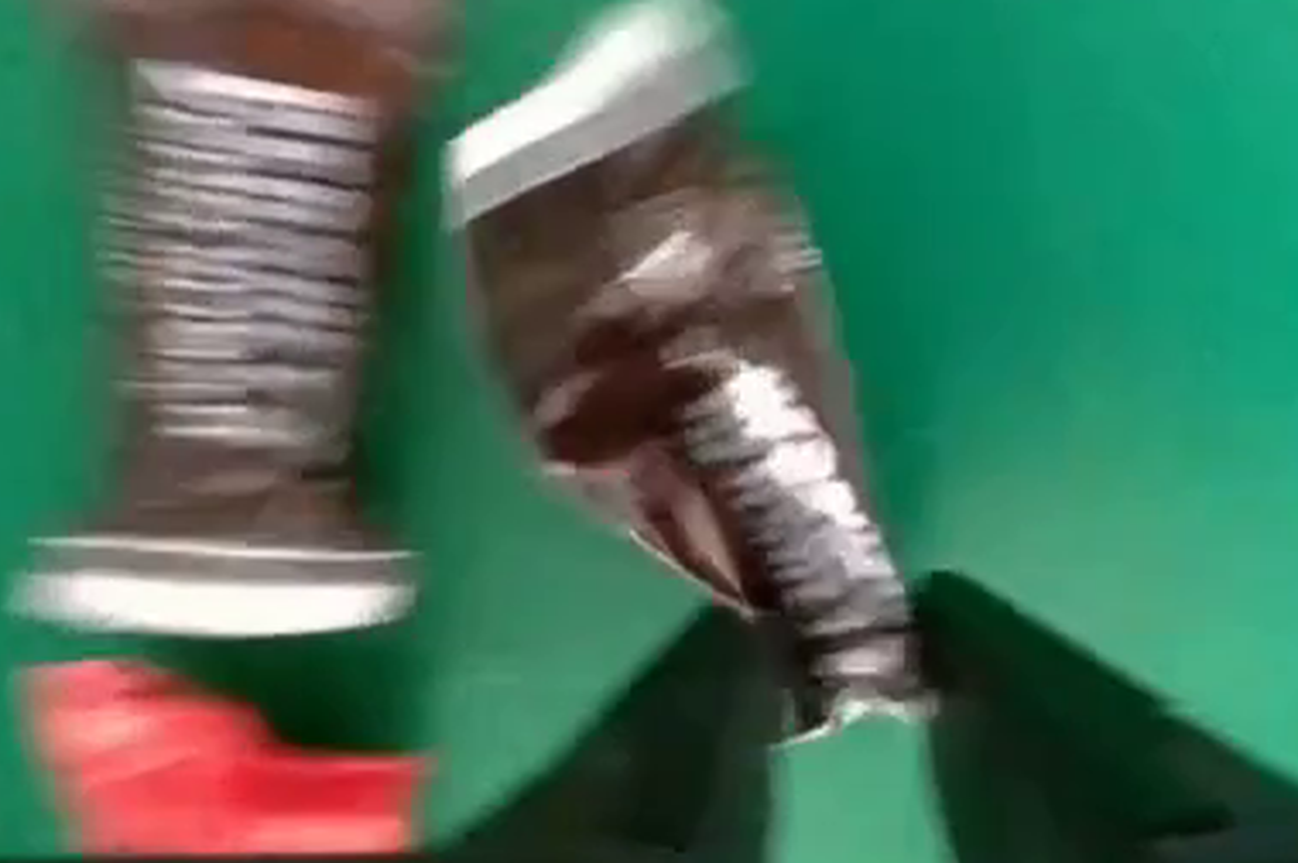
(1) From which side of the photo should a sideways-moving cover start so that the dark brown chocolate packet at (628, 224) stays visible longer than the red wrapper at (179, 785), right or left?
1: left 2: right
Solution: 1
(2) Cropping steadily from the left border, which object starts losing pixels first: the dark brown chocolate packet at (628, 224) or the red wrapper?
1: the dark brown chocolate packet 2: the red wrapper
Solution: 2
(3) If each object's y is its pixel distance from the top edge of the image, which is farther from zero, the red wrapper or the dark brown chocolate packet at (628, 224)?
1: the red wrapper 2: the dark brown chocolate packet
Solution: 1
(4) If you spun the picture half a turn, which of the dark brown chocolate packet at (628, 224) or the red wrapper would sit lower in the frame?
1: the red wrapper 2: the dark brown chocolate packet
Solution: 2
